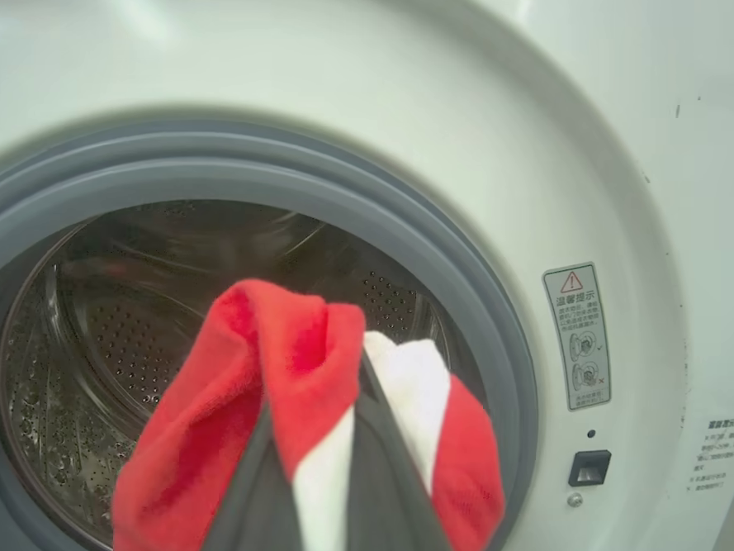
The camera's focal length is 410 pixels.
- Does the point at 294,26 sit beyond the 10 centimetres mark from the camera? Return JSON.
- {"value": true}
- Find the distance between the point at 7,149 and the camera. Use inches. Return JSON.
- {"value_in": 5.6}
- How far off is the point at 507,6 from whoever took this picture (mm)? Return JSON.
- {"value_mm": 149}
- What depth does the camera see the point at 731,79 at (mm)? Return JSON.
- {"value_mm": 178}
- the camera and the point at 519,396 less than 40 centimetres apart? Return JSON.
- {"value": true}
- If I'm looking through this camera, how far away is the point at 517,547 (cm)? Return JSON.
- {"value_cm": 25.2}
